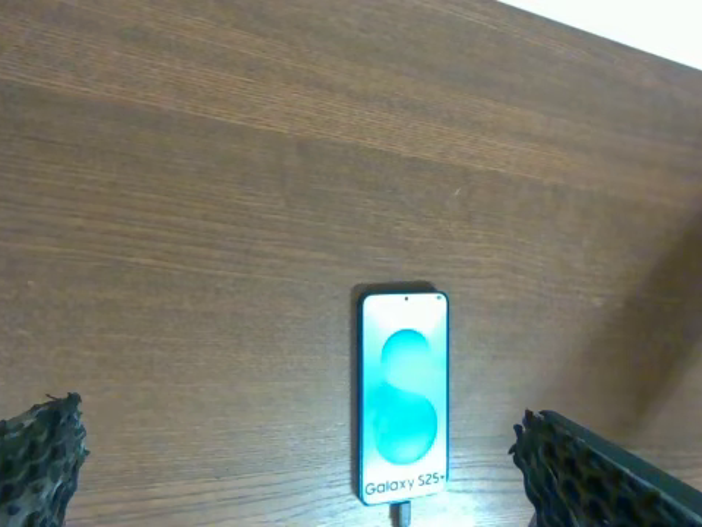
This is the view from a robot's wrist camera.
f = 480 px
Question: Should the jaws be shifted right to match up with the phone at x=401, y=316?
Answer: Yes

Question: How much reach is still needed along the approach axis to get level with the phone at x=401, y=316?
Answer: 234 millimeters

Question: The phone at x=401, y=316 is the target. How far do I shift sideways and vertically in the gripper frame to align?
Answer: 69 millimeters right, 121 millimeters down

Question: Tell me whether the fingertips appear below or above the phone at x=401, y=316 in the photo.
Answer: Below

